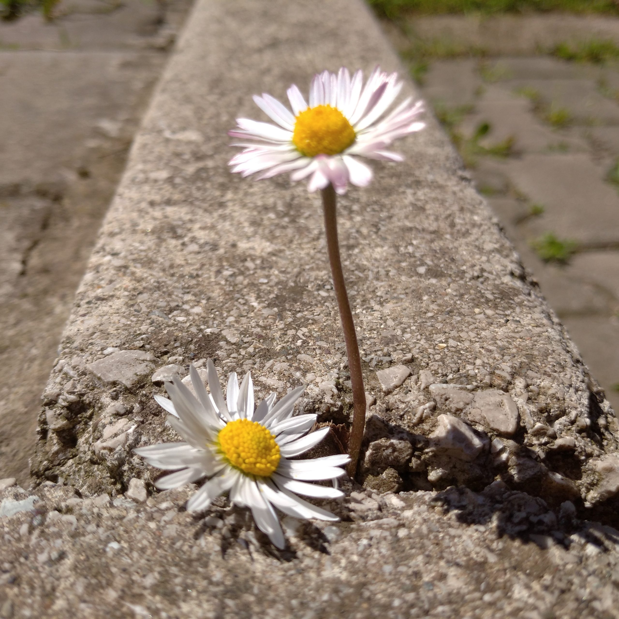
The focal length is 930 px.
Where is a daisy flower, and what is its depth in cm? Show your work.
Position in the image: (243, 450)
Edge pixels: (156, 400), (340, 496)
Apparent span = √((340 - 156)² + (496 - 400)²) = 208 px
Real span ≈ 2.6 cm
Depth = focal length × real span / apparent span = 930 × 2.6 / 208 = 11.6 cm
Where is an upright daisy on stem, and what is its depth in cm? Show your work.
Position in the image: (331, 166)
Edge pixels: (325, 73), (350, 472)
Apparent span = √((350 - 325)² + (472 - 73)²) = 400 px
Real span ≈ 4.9 cm
Depth = focal length × real span / apparent span = 930 × 4.9 / 400 = 11.4 cm
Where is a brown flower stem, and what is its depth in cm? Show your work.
Position in the image: (348, 328)
Edge pixels: (328, 187), (355, 472)
Apparent span = √((355 - 328)² + (472 - 187)²) = 286 px
Real span ≈ 3.6 cm
Depth = focal length × real span / apparent span = 930 × 3.6 / 286 = 11.7 cm
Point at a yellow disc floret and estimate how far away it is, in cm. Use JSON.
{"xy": [322, 131], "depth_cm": 11.1}
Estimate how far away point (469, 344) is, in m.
0.139
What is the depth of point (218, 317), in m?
0.144
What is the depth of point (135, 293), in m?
0.150
